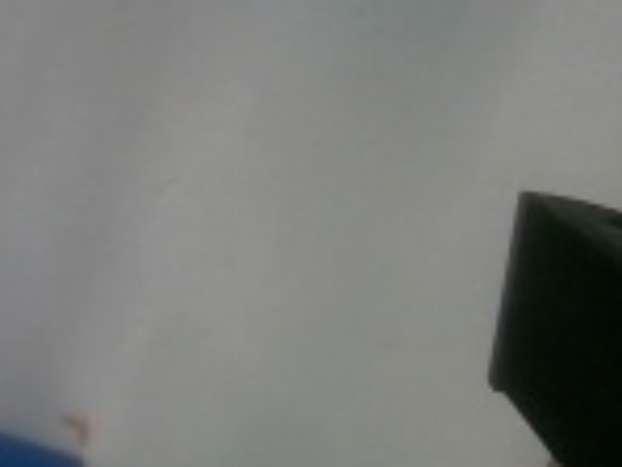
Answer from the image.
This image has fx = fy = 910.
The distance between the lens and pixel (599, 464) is 0.098 meters.
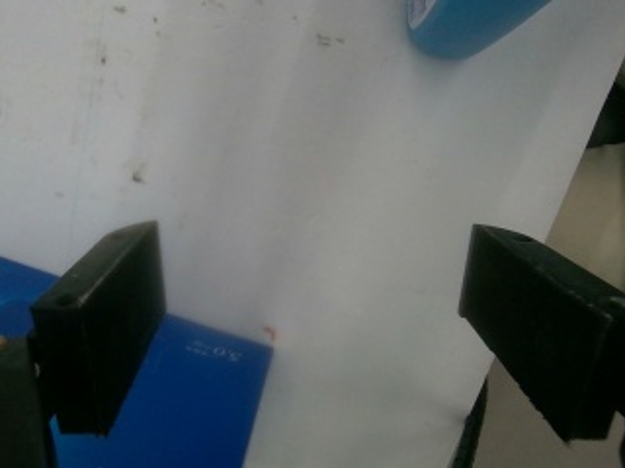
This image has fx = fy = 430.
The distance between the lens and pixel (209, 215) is 0.271 meters.
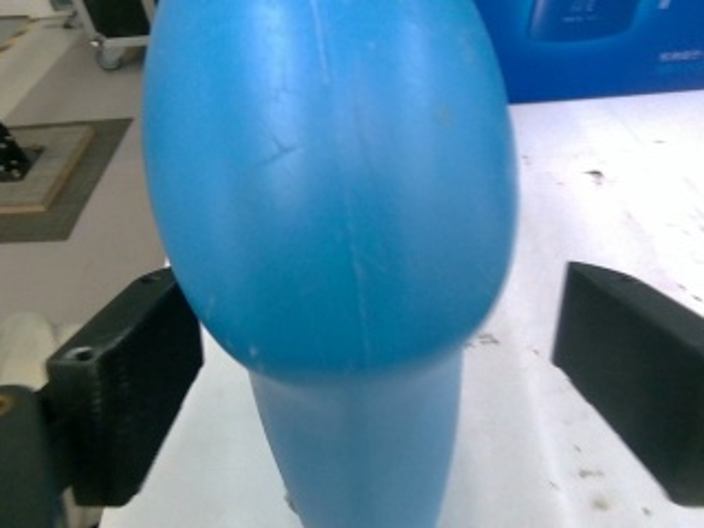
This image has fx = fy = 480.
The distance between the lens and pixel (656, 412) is 0.076 meters.
